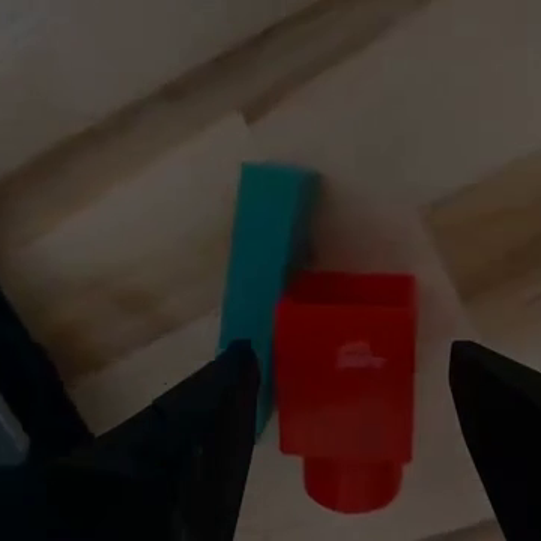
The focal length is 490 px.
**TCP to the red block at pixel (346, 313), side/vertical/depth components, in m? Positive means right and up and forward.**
(-0.003, 0.011, 0.000)

